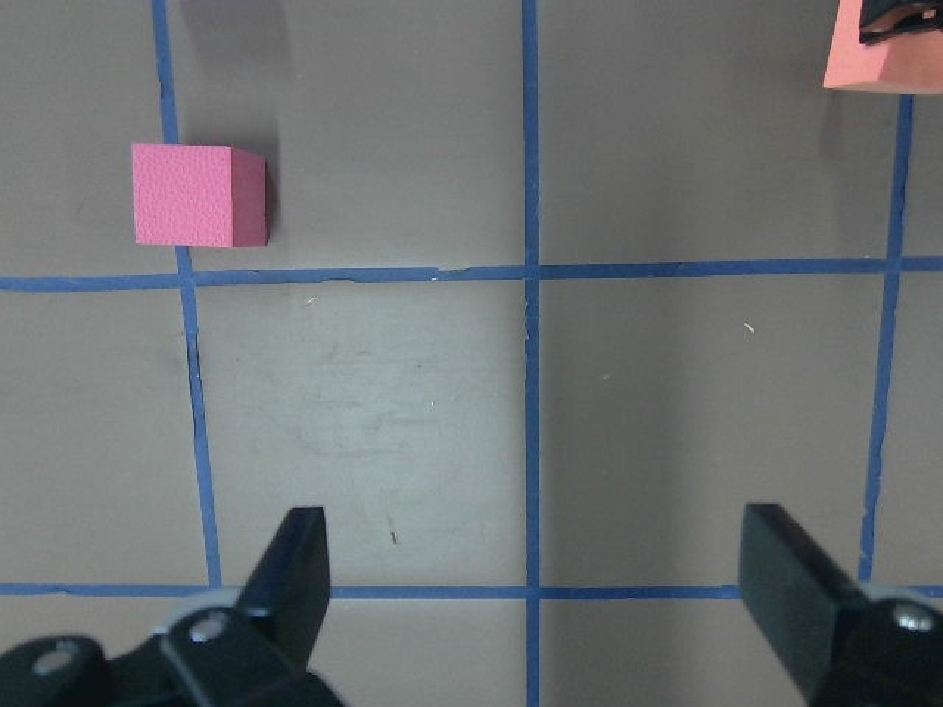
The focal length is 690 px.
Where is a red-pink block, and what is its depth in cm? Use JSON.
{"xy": [198, 192], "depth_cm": 40.8}
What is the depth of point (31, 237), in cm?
47.7
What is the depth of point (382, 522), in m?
0.51
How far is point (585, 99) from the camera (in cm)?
44.6
